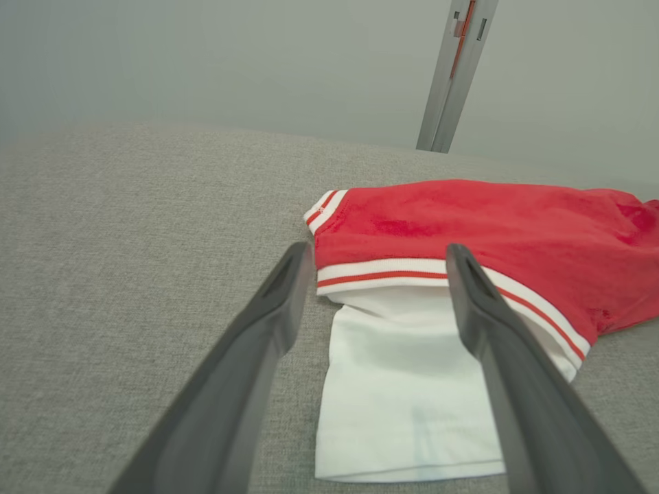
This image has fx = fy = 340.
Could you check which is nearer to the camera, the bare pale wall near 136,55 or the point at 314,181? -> point at 314,181
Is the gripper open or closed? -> It is open.
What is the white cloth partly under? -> The red fabric with striped trim.
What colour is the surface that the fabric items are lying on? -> The surface is grey.
